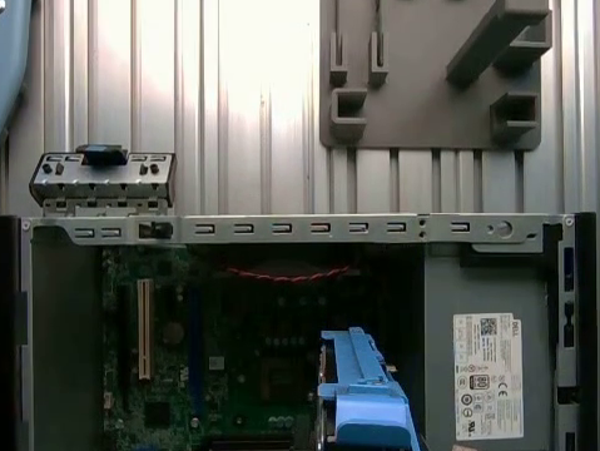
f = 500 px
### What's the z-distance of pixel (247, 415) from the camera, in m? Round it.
0.43 m

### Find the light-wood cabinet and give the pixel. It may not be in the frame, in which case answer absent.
absent

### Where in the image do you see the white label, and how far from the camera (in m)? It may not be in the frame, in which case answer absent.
(486, 380), 0.29 m

